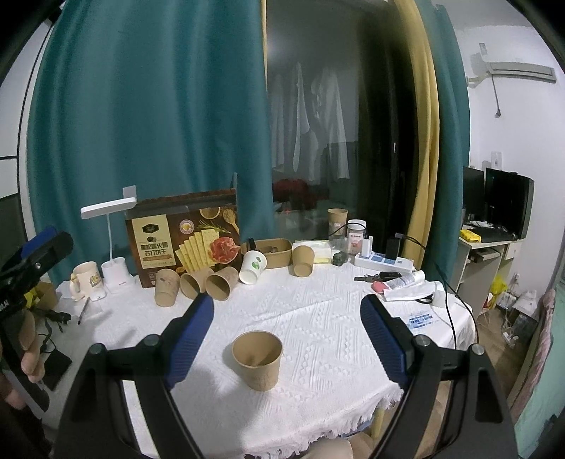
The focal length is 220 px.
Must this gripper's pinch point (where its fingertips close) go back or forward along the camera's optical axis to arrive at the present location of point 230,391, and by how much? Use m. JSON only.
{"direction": "forward", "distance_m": 0.150}

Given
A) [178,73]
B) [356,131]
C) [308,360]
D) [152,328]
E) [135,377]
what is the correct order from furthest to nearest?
[356,131]
[178,73]
[152,328]
[308,360]
[135,377]

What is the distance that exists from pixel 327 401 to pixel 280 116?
4.044 ft

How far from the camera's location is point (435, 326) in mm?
371

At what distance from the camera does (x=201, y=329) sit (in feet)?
0.314

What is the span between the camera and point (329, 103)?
1172 mm

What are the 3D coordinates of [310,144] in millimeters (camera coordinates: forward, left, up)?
(1224, -148, 553)

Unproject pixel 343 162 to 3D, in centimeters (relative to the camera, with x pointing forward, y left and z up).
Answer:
(137.5, -38.9, 49.8)

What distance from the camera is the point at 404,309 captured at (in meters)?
0.448

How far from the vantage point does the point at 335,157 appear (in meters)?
1.344

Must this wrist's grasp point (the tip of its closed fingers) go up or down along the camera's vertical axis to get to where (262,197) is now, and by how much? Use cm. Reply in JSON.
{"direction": "up", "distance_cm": 16.0}

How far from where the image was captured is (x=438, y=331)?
0.354 meters

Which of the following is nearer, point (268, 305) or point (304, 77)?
point (268, 305)

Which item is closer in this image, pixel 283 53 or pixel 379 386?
pixel 379 386

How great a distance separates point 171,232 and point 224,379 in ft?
1.345

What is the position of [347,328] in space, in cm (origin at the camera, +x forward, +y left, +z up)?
(41.9, -13.2, -19.6)

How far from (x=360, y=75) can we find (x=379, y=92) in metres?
0.221

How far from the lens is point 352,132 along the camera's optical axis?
1.262 metres

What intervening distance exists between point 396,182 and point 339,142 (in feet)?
1.572

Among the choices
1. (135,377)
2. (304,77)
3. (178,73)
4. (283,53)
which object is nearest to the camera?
(135,377)

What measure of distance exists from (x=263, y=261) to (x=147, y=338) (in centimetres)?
57.3

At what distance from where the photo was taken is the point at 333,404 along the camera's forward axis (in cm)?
25.3

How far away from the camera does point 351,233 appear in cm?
72.9

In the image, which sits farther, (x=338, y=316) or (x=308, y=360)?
(x=338, y=316)

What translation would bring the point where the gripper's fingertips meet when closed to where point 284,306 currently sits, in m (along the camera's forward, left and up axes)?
(0.377, 0.005, -0.133)

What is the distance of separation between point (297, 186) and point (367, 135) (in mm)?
554

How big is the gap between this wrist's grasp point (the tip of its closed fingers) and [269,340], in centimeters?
22.3
